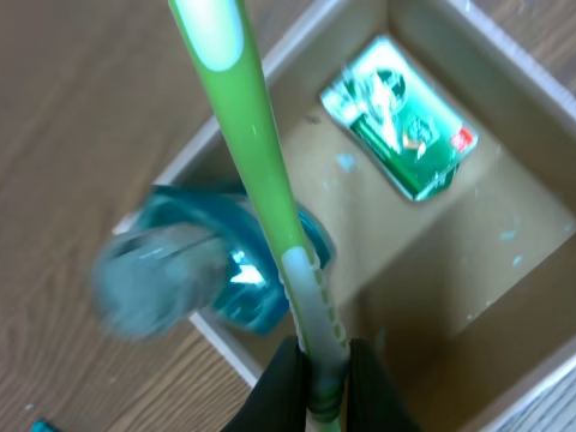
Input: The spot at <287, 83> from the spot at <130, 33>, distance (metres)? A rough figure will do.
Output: 0.18
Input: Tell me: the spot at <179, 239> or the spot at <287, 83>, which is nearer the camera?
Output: spot at <179, 239>
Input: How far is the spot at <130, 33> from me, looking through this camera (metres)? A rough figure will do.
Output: 0.31
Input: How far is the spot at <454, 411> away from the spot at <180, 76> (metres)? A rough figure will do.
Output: 0.28
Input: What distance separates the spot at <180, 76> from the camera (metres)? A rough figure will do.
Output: 0.30
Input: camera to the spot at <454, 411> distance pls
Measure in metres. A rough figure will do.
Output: 0.19
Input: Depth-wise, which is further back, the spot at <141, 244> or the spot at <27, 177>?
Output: spot at <27, 177>
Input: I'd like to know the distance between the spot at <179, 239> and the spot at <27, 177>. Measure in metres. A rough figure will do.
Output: 0.28
